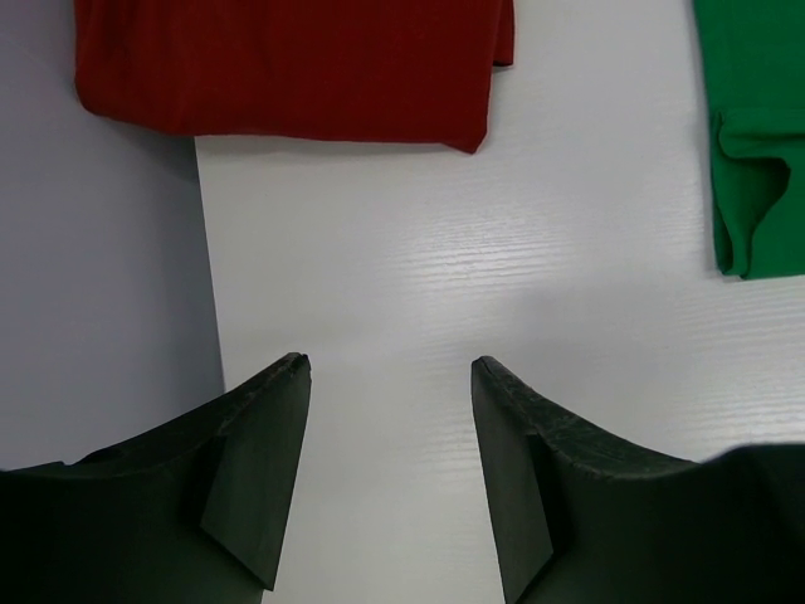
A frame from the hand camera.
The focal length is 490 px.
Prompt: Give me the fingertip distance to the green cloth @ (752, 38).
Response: 269 millimetres.

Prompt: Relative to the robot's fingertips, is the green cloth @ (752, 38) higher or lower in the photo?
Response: Higher.

